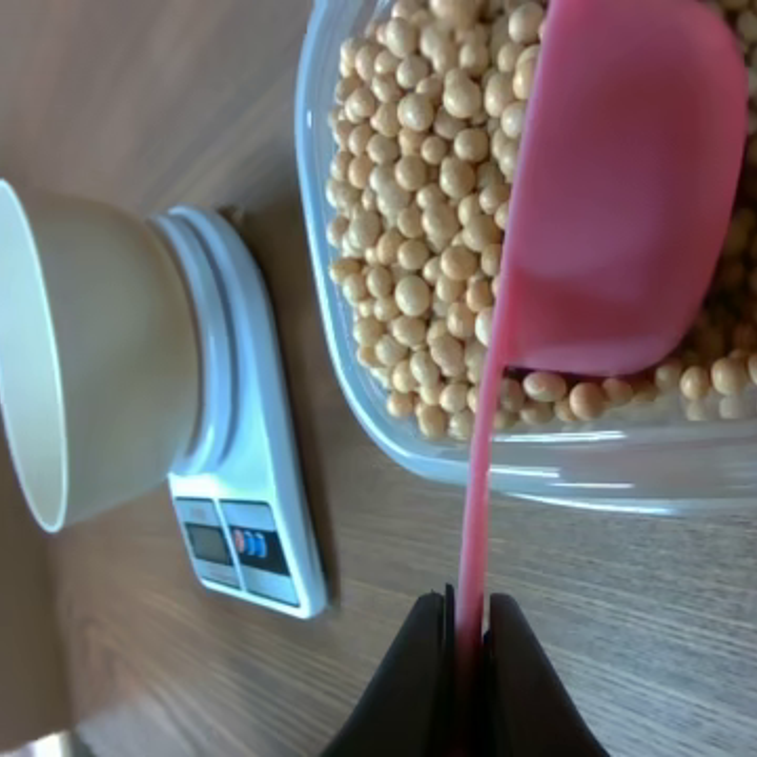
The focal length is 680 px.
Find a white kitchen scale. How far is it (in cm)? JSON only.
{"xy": [234, 480], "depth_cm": 35.1}
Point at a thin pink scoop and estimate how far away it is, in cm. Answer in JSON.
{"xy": [636, 114], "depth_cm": 9.7}
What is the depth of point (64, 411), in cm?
26.5
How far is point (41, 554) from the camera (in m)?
0.991
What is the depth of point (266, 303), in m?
0.330
